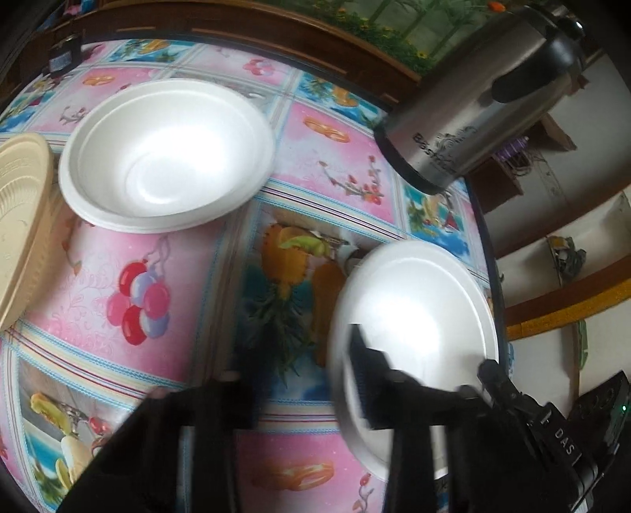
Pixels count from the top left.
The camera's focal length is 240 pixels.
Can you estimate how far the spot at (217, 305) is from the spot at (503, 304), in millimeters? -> 372 mm.
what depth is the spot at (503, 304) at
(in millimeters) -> 277 mm.
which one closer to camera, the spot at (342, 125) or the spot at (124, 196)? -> The spot at (124, 196).
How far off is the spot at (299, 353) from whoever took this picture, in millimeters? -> 138 mm.
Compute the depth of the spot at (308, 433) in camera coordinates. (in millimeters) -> 121 mm.
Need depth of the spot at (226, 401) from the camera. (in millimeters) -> 73 mm.
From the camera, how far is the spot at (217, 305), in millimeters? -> 127 mm.
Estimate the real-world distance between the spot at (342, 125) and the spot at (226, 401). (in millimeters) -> 278 mm.
